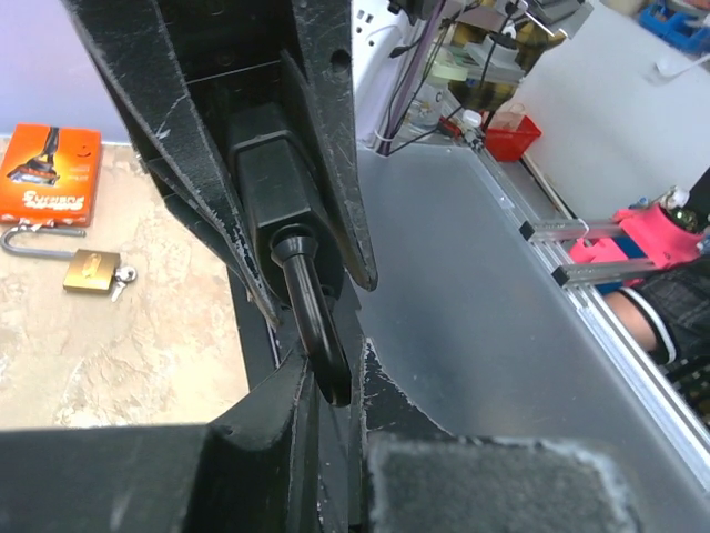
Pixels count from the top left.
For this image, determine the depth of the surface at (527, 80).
The depth is 296.1 cm.
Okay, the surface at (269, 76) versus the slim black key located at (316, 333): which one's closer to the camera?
The slim black key located at (316, 333) is nearer.
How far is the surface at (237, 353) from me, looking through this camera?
That's 49.3 cm.
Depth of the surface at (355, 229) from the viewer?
About 15.3 cm.
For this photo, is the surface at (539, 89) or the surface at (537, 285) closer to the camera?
That would be the surface at (537, 285).
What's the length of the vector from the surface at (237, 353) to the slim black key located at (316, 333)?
Just about 40.9 cm.
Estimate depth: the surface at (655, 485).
It's about 54.2 cm away.
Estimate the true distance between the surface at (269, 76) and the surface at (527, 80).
Close to 328.2 cm.
